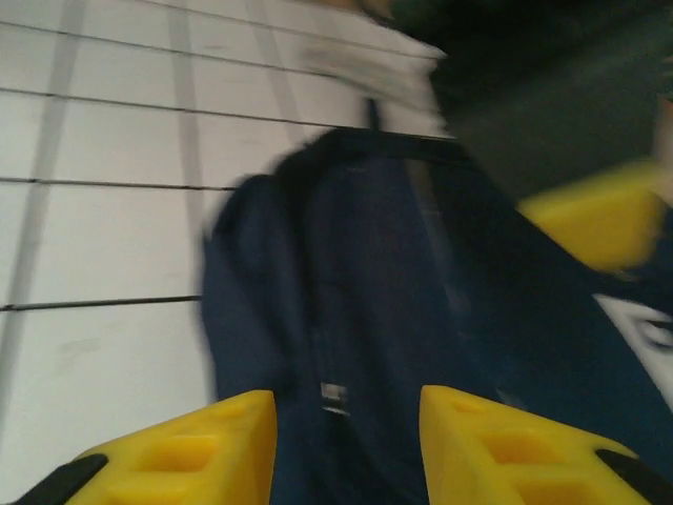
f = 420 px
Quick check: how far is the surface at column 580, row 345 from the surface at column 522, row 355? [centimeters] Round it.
4 centimeters
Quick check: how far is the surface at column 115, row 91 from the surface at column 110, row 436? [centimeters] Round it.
29 centimeters
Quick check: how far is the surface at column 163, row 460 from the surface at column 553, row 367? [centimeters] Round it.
24 centimeters
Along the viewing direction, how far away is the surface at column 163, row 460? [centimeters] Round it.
7 centimeters
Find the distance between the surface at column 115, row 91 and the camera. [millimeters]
360 millimeters
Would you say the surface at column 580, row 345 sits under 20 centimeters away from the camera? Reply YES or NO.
NO
